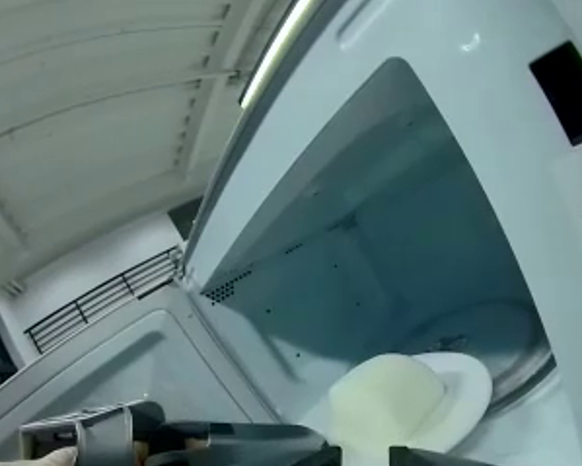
If I'm looking through this camera, how far away is the spot at pixel 143,246?
[A] 5044 mm
[B] 3527 mm
[C] 2466 mm
[D] 1724 mm
[A] 5044 mm
Distance of the spot at pixel 403,207 from camera < 200 mm?
[A] No
[B] Yes
[A] No
The spot at pixel 232,102 is it farther from camera than the spot at pixel 314,277?
[A] Yes
[B] No
[A] Yes
If I drew a straight line from the spot at pixel 314,277 to the spot at pixel 244,153, how long would it be?
[A] 176 mm
[B] 275 mm
[B] 275 mm
Can you estimate how far the spot at pixel 232,102 is from the spot at pixel 220,116?
[A] 329 mm
[B] 202 mm
[B] 202 mm
What is the depth value of the spot at pixel 220,116?
[A] 6572 mm
[B] 3247 mm
[B] 3247 mm
What's the z-distance of the spot at pixel 244,153 from the camera?
[A] 53 mm
[B] 144 mm
[C] 237 mm
[D] 88 mm
[B] 144 mm
